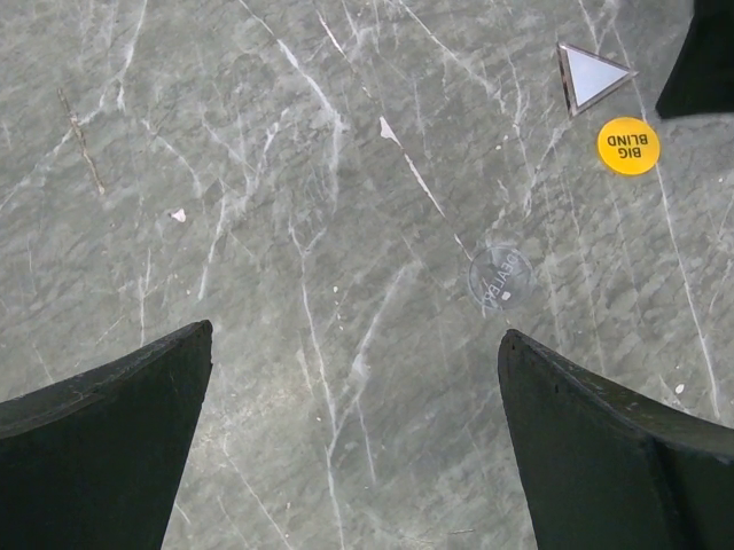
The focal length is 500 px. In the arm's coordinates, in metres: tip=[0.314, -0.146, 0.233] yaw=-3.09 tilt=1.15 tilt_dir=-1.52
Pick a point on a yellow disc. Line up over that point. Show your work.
Yellow disc: pixel (630, 148)
Going straight down, the gripper lands at: (364, 379)
Error right in the picture ≈ 0.211 m
Error up in the picture ≈ 0.183 m
Picture right, in the arm's axes = (cos(yaw), sin(yaw)) = (cos(-3.09), sin(-3.09)) = (-0.999, -0.052)
Picture up, in the arm's axes = (-sin(yaw), cos(yaw)) = (0.052, -0.999)
Move = error right * picture right + error up * picture up = 0.211 * (-0.999, -0.052) + 0.183 * (0.052, -0.999) = (-0.201, -0.194) m
Target = tip + move = (0.314, -0.146) + (-0.201, -0.194) = (0.113, -0.340) m
Length of the move = sqrt((-0.201)^2 + (-0.194)^2) = 0.279 m
Lined up already (within 0.02 m)? 0.279 >= 0.02, so no
